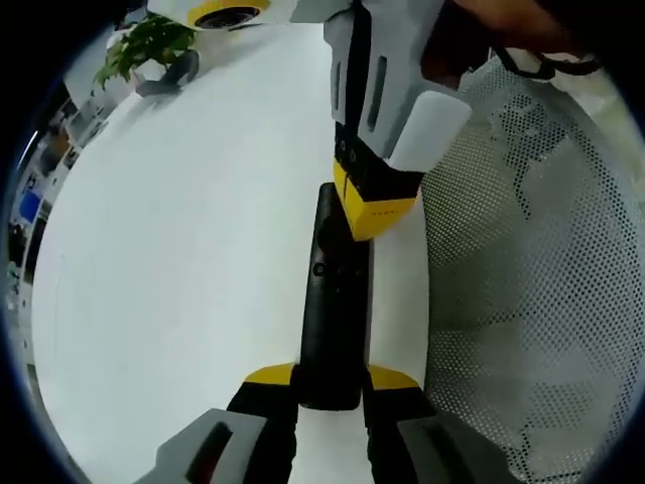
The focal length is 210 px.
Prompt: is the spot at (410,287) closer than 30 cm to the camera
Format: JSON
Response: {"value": true}

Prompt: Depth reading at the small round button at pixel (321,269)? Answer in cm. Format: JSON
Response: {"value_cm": 13.2}

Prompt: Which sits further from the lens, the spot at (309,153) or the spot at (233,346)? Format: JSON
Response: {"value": "spot at (309,153)"}

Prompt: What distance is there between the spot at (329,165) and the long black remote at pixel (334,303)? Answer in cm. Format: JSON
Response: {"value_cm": 11.7}

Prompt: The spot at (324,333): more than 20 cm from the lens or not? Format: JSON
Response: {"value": false}

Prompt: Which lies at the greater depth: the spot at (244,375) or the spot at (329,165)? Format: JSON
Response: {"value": "spot at (329,165)"}

